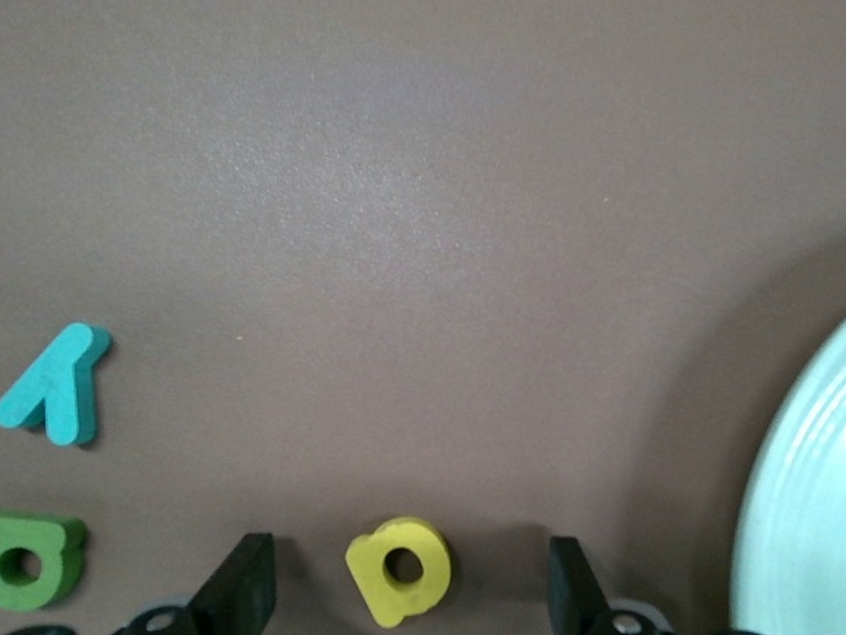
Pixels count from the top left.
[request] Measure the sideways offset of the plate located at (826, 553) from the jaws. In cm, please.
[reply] About 10.7 cm to the right.
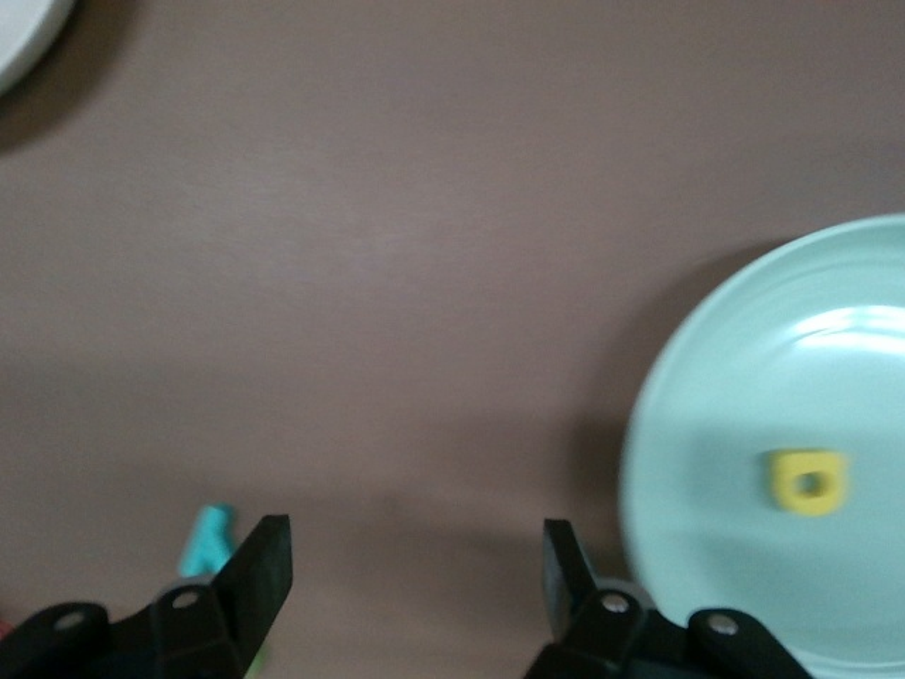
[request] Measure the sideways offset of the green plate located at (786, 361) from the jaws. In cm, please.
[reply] About 14.2 cm to the right.
